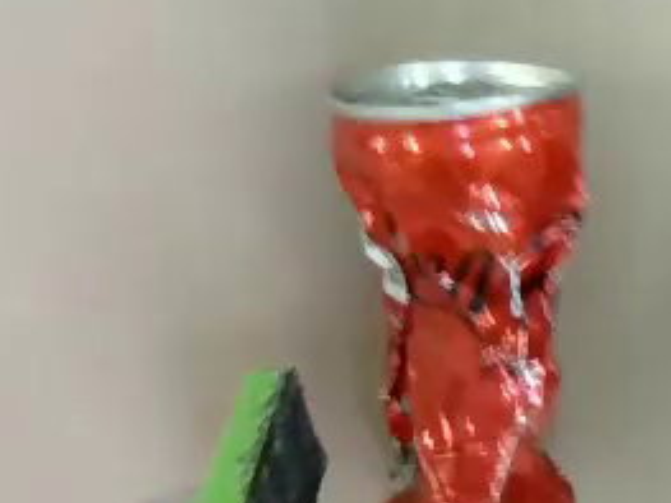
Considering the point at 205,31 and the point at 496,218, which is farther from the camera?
the point at 205,31

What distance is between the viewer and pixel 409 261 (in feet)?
0.577

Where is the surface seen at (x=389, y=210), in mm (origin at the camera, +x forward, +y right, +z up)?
(173, 10, 8)

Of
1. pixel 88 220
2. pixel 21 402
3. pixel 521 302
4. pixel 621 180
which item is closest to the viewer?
pixel 521 302

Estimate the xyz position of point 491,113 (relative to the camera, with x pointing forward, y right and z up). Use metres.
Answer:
(0.159, 0.027, 0.024)

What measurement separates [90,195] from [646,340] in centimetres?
14.5

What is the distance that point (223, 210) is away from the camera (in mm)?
227

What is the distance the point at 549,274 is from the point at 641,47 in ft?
0.202

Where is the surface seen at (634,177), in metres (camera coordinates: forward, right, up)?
(0.208, 0.069, 0.017)

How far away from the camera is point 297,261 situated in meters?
0.228

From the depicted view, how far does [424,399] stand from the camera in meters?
0.191

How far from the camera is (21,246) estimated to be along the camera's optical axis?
0.788 feet

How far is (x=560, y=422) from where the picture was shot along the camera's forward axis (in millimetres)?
234

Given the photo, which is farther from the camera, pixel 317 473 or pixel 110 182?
pixel 110 182

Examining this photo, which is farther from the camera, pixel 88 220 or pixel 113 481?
pixel 113 481

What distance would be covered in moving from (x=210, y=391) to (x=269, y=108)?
3.10 inches

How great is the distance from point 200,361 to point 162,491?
4.7 cm

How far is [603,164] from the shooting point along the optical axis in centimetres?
20.8

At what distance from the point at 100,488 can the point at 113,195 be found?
0.301ft

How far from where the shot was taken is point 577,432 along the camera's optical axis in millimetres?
234

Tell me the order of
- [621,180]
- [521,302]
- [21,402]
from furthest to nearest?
[21,402] > [621,180] > [521,302]

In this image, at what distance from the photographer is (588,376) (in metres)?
0.228

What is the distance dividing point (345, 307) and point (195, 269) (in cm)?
3.9
